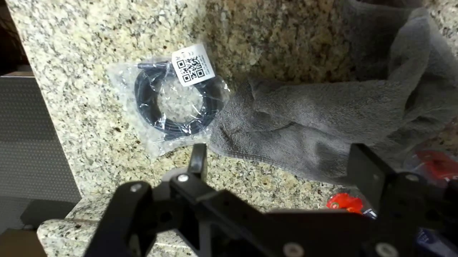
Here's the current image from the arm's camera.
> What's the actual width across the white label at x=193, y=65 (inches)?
2.0 inches
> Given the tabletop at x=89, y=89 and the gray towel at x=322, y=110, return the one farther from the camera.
the tabletop
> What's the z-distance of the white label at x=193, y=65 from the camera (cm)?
36.5 centimetres
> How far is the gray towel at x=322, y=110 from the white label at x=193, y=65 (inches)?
7.2 inches
